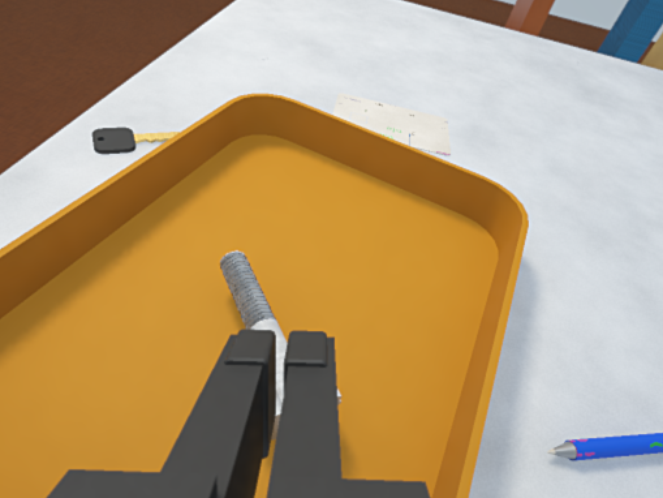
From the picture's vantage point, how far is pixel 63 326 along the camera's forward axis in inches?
6.79

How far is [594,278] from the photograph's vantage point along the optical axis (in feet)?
0.86

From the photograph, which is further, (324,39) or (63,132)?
(324,39)

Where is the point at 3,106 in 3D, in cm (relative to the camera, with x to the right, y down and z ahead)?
(-122.7, -53.3, 167.7)

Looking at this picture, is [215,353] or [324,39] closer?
[215,353]

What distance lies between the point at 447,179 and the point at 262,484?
0.609 ft

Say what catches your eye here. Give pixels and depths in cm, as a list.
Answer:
- tray [159, 310]: 18.6 cm
- key [124, 140]: 26.1 cm
- pen [640, 445]: 18.4 cm
- card [396, 123]: 34.2 cm

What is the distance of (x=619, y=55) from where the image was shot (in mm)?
1989

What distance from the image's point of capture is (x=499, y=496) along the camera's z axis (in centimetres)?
16.6

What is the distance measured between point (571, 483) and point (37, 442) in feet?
0.61

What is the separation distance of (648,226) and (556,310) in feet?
0.41

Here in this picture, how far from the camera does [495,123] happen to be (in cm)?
37.5

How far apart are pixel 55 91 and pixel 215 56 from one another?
6.000 feet

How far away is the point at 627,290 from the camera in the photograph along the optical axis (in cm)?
26.1

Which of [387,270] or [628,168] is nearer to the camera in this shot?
[387,270]

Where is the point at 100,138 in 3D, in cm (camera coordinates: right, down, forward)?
(-13.2, -6.3, 26.0)

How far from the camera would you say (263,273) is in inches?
8.35

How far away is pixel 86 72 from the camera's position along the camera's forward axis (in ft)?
6.43
